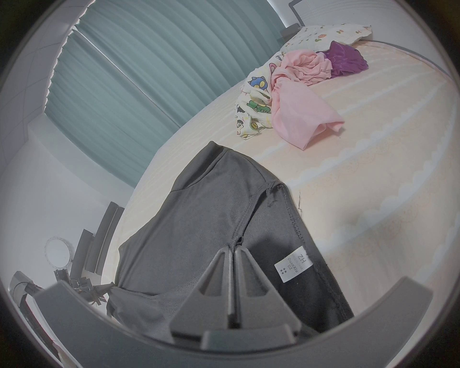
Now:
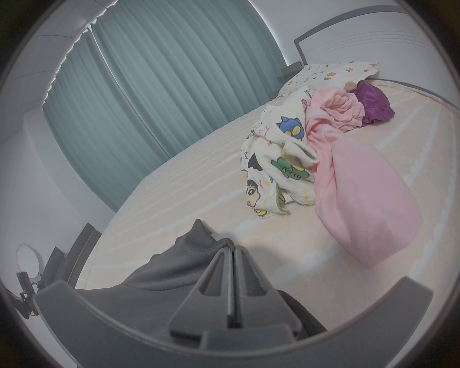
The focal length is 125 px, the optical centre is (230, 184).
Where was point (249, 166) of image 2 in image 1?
[237, 112]
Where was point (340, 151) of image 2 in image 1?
[282, 90]
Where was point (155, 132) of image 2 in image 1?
[162, 106]
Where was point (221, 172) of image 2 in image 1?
[223, 124]
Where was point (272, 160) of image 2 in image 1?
[247, 103]
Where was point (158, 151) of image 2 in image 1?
[168, 123]
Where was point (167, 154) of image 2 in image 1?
[176, 124]
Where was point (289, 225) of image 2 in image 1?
[260, 139]
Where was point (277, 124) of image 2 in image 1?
[249, 82]
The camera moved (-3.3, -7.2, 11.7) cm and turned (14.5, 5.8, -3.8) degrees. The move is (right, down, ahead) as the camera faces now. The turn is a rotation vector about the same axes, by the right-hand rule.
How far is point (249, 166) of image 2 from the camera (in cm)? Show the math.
Match in image 1: (237, 112)
Lens distortion: too large to triangulate
Depth by eye: about 19.8 cm
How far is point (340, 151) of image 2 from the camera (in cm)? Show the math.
Match in image 1: (282, 90)
Lens distortion: too large to triangulate
Depth by eye: about 9.9 cm
